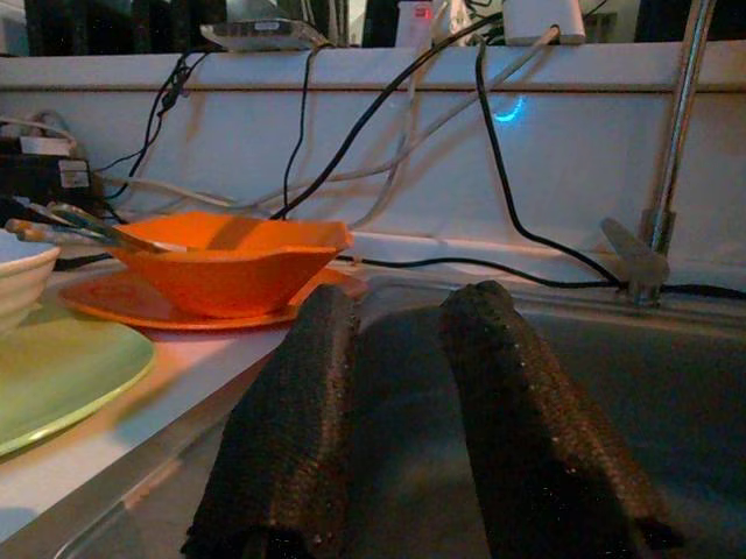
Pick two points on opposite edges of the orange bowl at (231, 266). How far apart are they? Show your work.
Real span ≈ 12.2 cm
Edge pixels: (116, 257), (316, 273)
Apparent span = sqrt((316 - 116)^2 + (273 - 257)^2) = 201 px
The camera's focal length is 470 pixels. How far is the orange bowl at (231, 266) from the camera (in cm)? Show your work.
Depth = focal length * real span / apparent span = 470 * 12.2 / 201 = 28.5 cm
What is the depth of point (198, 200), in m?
0.578
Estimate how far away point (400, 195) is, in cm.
52.4
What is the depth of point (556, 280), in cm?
47.7
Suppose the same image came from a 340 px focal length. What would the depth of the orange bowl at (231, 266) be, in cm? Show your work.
Depth = focal length * real span / apparent span = 340 * 12.2 / 201 = 20.6 cm
